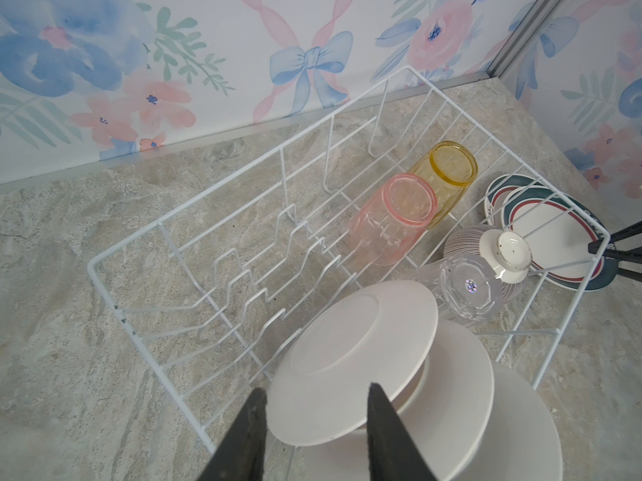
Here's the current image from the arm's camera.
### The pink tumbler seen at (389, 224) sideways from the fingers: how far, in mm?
For the pink tumbler seen at (389, 224): 88 mm right.

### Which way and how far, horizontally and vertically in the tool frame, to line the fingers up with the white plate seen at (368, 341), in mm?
In the gripper's own frame, pointing the fingers straight at the white plate seen at (368, 341) calls for a shift of 43 mm right and 59 mm down.

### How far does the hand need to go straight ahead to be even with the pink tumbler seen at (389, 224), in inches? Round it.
8 in forward.

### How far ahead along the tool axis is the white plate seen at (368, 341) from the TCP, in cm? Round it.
About 9 cm along the axis.

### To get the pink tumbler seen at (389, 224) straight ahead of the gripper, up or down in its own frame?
To aim directly at the pink tumbler seen at (389, 224), the end effector must shift, in its own frame, down.

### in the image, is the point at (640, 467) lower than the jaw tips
Yes.

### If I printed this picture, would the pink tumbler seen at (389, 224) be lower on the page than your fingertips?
No.

